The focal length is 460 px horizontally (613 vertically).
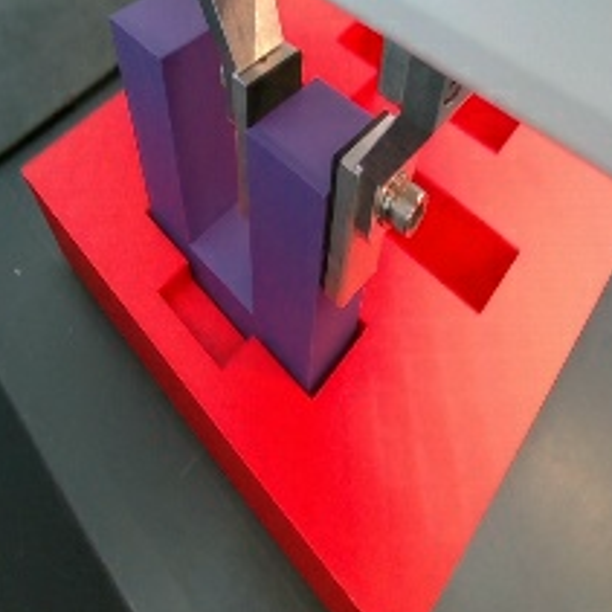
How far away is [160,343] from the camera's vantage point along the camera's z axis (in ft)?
0.578

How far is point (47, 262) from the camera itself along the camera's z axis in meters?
0.258

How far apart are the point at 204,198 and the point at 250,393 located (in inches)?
2.70

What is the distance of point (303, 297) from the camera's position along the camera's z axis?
0.490 ft

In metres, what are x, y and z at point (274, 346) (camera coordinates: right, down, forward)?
(-0.013, 0.012, 0.177)

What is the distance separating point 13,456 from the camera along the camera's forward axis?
189 millimetres

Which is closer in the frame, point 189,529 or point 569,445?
point 189,529

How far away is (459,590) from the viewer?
0.628 ft

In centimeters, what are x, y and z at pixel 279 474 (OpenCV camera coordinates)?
(-0.9, 4.4, 15.6)

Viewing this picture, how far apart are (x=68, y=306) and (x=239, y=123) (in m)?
0.163

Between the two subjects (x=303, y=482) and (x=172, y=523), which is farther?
(x=172, y=523)

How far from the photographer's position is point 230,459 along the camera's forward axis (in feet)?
0.576

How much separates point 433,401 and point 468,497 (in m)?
0.028

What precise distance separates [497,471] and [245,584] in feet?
0.349

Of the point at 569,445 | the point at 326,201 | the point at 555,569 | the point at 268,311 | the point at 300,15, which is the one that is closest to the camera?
the point at 326,201

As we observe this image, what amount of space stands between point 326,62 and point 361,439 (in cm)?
16.6

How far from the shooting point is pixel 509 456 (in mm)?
162

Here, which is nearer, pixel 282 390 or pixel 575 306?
pixel 282 390

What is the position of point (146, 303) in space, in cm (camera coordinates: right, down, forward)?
(-6.6, -0.1, 18.4)

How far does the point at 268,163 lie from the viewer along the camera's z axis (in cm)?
13.3

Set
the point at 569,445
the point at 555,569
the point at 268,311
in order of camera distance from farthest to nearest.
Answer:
the point at 569,445, the point at 555,569, the point at 268,311

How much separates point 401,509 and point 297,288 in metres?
0.065

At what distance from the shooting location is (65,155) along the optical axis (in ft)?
0.722
